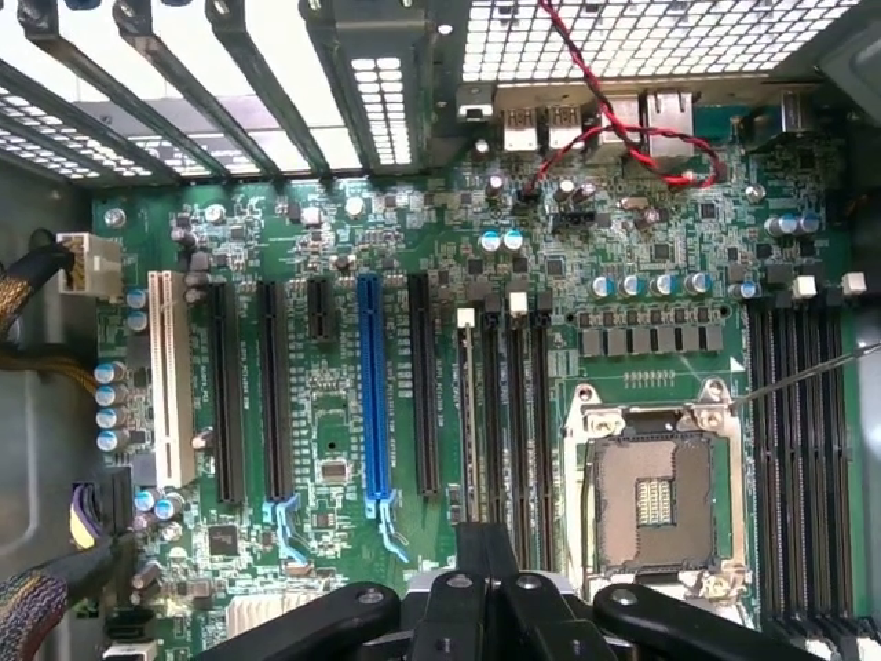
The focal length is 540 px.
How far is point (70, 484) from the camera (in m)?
0.213
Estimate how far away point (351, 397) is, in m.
0.228
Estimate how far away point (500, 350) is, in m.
0.228
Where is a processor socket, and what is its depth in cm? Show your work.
Position in the image: (658, 504)
Edges: (563, 488), (742, 482)
Size in pixels = √((742 - 563)² + (488 - 482)²) = 179 px
Physical size ≈ 7.7 cm
Depth = focal length · physical size / size in pixels = 540 · 7.7 / 179 = 23.2 cm
